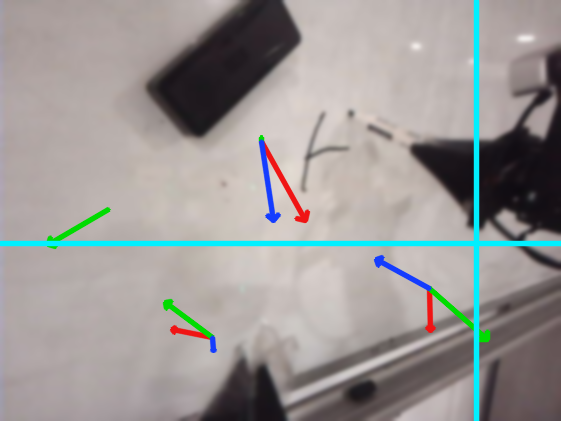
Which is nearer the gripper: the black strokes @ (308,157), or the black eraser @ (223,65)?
black eraser
